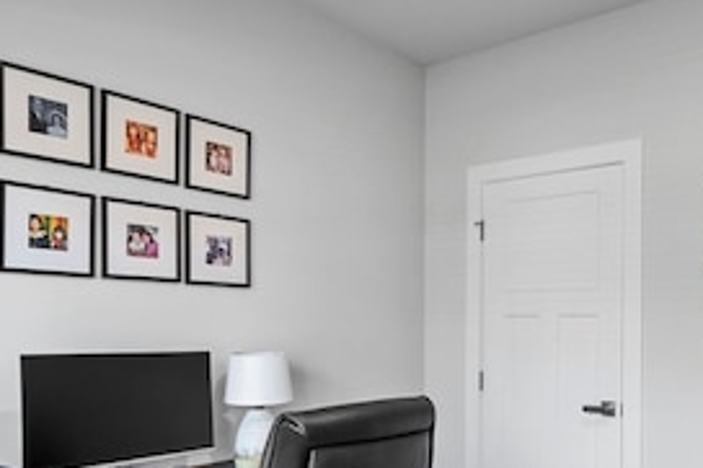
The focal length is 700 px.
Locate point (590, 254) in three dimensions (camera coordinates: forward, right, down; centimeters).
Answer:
(310, 111, 9)

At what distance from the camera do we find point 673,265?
2.80 meters

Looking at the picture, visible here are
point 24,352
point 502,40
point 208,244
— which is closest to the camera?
point 24,352

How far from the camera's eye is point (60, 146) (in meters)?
2.48

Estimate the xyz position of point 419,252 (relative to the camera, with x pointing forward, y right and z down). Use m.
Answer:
(3.79, 0.39, 0.11)

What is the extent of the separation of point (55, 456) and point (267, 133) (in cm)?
155

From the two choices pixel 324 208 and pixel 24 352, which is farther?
pixel 324 208

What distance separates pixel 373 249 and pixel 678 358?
1.55 m

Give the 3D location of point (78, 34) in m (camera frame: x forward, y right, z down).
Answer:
(2.59, -0.85, -0.61)

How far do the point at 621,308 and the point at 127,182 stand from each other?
204 centimetres

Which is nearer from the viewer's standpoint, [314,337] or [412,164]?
[314,337]

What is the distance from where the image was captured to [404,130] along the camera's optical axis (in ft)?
12.5

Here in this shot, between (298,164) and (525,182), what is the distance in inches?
43.2

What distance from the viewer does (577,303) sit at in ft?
10.2

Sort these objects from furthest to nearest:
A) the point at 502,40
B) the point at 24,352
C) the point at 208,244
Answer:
the point at 502,40
the point at 208,244
the point at 24,352

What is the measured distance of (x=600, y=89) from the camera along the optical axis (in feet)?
10.4

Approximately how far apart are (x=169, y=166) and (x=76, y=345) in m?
0.73

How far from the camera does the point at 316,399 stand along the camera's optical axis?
314 cm

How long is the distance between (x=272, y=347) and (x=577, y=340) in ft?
4.54

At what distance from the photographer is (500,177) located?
352cm

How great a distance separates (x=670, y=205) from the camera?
9.35 ft

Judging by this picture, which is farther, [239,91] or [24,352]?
[239,91]

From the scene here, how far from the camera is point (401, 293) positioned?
3.64 metres
